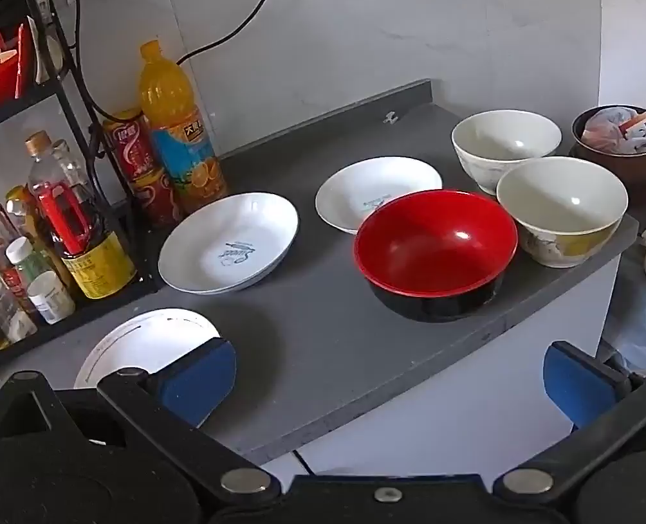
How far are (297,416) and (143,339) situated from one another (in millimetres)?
223

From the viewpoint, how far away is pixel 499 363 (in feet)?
1.749

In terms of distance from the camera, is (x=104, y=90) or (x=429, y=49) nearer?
(x=104, y=90)

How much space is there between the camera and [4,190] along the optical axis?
65.6cm

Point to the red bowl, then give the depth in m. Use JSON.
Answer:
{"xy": [436, 251], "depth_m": 0.527}

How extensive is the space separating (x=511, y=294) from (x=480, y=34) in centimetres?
62.5

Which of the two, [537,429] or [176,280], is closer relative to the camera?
[176,280]

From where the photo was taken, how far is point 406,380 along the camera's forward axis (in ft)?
1.511

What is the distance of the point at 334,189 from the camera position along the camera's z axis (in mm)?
676

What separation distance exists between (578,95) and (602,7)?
0.248 m

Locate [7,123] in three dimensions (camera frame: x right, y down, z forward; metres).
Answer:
(-0.501, -0.200, 0.604)

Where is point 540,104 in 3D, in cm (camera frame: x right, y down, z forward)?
(51.5, -37.6, 101.3)

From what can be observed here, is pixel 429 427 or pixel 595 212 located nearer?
pixel 595 212

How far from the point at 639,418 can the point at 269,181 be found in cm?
75.2

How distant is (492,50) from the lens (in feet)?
2.889

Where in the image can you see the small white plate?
(378, 193)

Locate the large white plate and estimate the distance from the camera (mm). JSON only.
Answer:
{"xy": [228, 241], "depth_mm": 675}

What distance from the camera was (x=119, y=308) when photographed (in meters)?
0.629

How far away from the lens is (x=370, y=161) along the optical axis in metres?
0.695

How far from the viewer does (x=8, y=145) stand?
2.042ft

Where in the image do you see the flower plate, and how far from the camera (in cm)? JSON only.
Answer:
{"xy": [143, 341], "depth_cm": 54.7}
